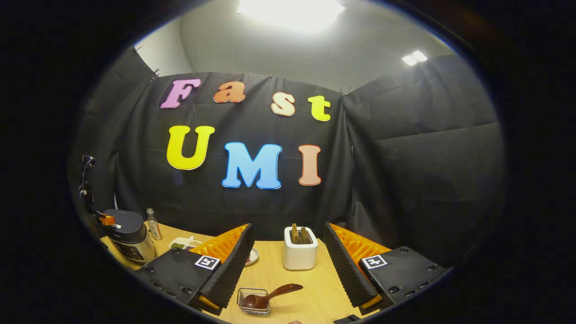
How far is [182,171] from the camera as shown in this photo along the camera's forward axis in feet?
2.431

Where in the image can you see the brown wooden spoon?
(270, 295)

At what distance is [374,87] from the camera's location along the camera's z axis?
34.77 inches

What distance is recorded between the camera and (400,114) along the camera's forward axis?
65.7cm

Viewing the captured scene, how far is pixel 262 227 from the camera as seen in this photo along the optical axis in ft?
2.810

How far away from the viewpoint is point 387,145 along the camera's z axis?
76.6 cm

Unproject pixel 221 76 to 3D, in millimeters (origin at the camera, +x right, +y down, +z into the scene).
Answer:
(-606, -888, 959)

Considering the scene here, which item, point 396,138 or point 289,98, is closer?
point 396,138

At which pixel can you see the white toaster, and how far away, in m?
[300,254], 0.392 m

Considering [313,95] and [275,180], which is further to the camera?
[313,95]

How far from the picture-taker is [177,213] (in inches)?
26.72

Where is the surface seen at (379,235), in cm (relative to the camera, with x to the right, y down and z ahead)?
(58.7, 52.3, 69.3)

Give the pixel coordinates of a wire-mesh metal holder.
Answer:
(256, 311)

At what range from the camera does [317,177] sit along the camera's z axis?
1.040 m

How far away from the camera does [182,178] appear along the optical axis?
73.3cm

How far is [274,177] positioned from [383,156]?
0.736 metres

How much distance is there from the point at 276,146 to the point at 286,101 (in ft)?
1.581

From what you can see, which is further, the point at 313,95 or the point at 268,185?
the point at 313,95

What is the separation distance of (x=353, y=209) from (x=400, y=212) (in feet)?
1.326

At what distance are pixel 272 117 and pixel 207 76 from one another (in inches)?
31.21
